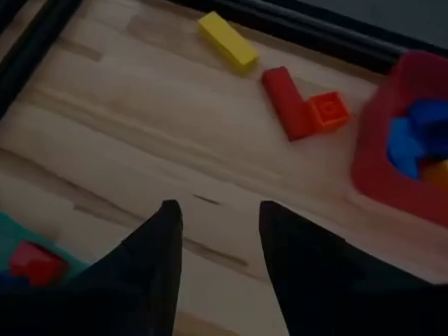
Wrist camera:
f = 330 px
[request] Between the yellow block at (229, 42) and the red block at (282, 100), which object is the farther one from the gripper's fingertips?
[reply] The yellow block.
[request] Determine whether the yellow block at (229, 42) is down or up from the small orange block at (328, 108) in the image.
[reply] Up.
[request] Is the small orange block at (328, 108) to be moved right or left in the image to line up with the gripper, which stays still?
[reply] Left.
